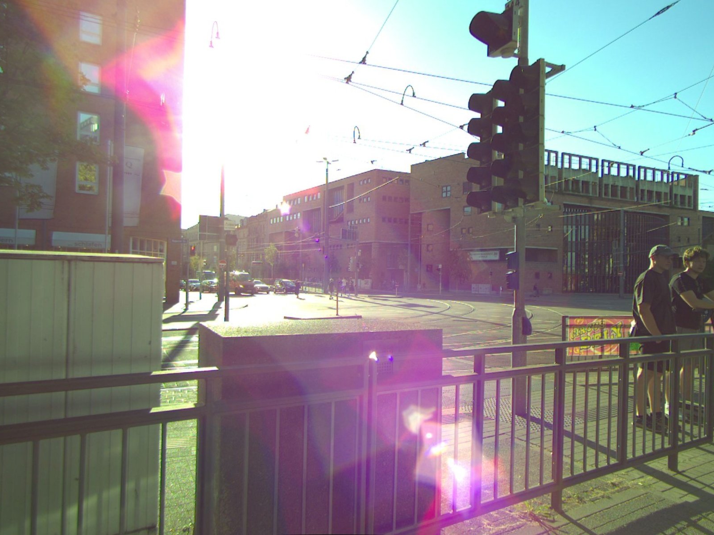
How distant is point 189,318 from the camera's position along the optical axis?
14970mm

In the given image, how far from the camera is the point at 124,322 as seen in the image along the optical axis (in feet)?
42.6

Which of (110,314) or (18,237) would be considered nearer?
(110,314)

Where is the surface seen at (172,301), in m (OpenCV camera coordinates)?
(-10.68, 1.88, 24.88)

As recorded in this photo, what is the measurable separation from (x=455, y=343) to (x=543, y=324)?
6.30m

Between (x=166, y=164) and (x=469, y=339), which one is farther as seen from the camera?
(x=166, y=164)

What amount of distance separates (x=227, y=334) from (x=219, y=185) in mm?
22636

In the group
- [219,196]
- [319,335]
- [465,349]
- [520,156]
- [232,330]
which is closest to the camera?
[520,156]

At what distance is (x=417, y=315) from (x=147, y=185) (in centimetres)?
1828

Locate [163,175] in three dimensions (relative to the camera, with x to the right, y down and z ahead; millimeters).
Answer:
(-11876, -5433, 26415)

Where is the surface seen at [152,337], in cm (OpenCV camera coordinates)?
(-505, 167, 1059)

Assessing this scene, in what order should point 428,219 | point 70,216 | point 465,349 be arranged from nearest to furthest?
point 465,349
point 70,216
point 428,219

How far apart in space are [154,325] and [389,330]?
6696mm

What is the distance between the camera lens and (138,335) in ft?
35.5

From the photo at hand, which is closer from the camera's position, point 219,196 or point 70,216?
point 70,216

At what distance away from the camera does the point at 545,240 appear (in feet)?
212

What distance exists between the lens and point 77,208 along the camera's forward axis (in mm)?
23987

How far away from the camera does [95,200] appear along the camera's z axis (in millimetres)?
24476

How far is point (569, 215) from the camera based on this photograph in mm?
66509

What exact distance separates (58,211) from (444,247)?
59114mm

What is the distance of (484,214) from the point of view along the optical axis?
201 inches

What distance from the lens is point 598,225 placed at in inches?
2612

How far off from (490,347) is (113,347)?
8.32 metres
